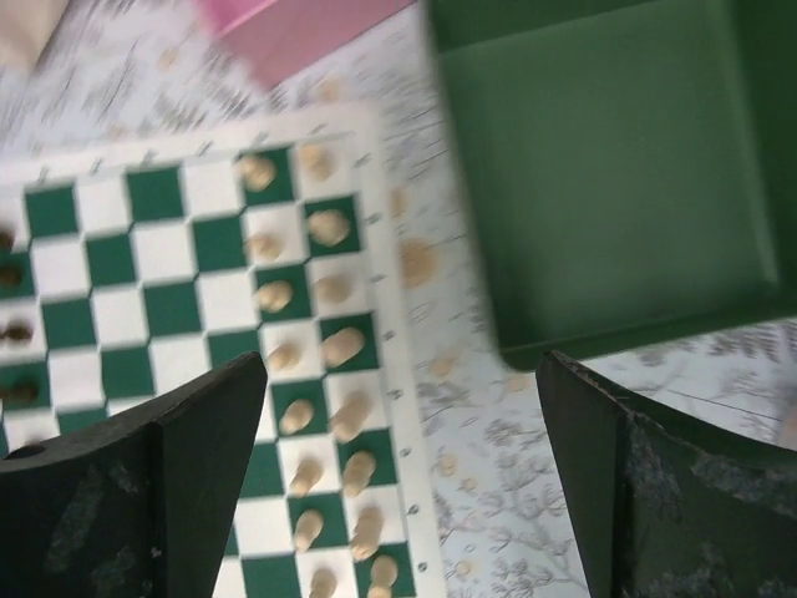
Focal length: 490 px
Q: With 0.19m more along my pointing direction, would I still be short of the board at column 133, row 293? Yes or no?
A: no
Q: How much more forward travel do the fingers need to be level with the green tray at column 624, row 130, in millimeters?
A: about 189mm
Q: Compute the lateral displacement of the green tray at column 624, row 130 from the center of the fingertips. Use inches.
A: right: 5.4in
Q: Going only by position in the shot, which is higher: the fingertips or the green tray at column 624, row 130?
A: the green tray at column 624, row 130
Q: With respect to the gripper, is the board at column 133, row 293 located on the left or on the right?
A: left
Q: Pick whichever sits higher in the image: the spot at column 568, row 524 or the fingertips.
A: the fingertips
